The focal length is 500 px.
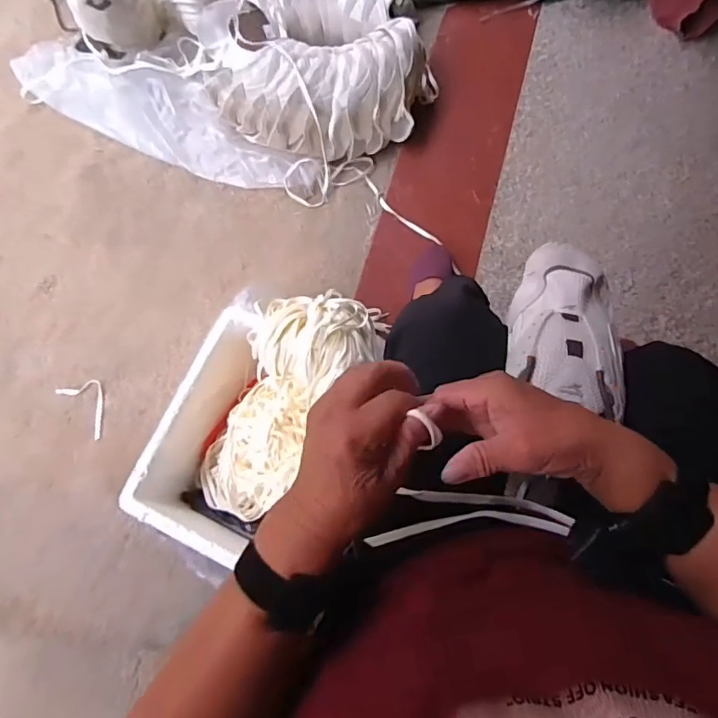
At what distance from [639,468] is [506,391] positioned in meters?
0.095

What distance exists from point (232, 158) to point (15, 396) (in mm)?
630

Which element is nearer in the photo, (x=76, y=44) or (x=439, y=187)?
(x=439, y=187)

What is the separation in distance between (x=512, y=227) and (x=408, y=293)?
0.268 m

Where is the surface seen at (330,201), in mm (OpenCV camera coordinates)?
(-49, -327, 1027)

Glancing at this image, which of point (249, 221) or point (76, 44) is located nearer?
point (249, 221)

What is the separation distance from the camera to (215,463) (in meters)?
0.869

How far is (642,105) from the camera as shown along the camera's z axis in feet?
3.227

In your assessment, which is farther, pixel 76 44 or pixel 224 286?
pixel 76 44

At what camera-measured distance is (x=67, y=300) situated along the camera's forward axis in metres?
1.089

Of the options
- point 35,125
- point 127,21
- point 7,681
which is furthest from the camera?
point 35,125

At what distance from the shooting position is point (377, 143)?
39.43 inches

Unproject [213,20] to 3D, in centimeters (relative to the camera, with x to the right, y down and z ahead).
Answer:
(-30.6, -73.9, 110.7)

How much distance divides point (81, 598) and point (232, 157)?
86.6cm

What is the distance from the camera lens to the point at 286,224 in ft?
3.412

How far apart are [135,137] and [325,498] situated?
1.105 m

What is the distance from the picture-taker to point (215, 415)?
0.882 metres

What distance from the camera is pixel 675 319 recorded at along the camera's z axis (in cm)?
86.9

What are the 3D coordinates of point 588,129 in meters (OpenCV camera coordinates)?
(0.493, -0.492, 0.986)

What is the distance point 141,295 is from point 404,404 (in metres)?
0.892

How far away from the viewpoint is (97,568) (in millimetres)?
914

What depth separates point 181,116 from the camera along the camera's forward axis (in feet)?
3.735

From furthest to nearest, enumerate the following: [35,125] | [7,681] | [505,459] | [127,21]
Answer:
[35,125]
[127,21]
[7,681]
[505,459]
